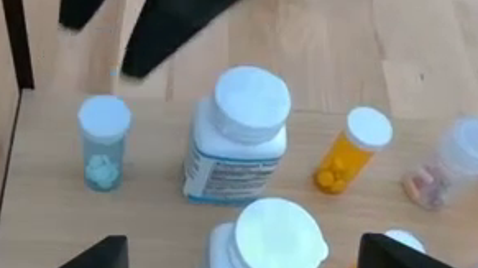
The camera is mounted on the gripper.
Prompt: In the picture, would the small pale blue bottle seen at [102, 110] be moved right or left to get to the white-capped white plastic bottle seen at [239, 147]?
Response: right

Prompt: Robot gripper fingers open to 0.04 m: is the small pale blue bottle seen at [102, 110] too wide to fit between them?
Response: no

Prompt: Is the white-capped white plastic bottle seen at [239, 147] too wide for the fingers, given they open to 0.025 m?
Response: yes

